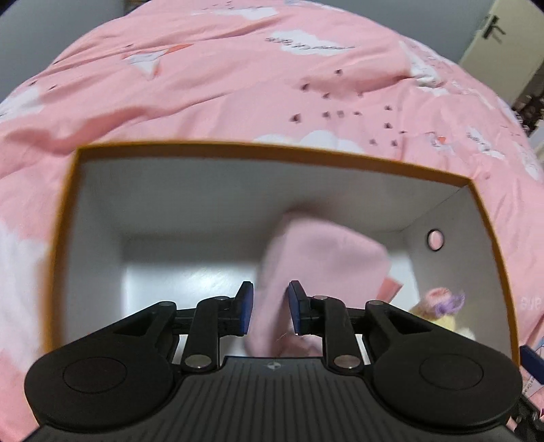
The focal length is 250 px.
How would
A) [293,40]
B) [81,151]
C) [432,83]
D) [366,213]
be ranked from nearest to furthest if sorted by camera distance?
[81,151]
[366,213]
[293,40]
[432,83]

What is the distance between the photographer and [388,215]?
0.22 meters

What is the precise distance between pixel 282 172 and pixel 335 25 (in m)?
0.55

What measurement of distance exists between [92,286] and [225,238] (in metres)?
0.12

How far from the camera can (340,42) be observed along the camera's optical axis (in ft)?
1.35

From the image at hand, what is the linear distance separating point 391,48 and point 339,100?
0.31 m

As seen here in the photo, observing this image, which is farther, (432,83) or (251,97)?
(432,83)

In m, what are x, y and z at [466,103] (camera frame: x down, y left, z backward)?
(-0.412, -0.644, -0.587)

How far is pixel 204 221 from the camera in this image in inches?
7.22

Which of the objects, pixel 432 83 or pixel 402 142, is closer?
pixel 402 142

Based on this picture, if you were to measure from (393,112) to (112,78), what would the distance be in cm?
42.3

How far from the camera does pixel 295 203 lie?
0.578 feet

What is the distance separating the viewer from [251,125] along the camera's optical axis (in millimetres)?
249

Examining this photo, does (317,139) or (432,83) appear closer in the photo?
(317,139)

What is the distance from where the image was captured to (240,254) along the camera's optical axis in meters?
0.22

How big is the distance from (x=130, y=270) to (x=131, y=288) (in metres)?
0.01

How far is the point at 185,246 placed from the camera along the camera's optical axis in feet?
0.68

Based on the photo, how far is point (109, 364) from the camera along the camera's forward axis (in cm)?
5.0

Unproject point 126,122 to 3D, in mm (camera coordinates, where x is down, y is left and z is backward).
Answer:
(-110, 156, -219)

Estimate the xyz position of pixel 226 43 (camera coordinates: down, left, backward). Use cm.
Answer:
(-32.1, 8.3, -35.3)

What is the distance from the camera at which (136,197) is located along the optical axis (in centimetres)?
13.9

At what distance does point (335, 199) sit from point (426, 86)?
0.61 meters

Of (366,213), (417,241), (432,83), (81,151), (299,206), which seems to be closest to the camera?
(81,151)
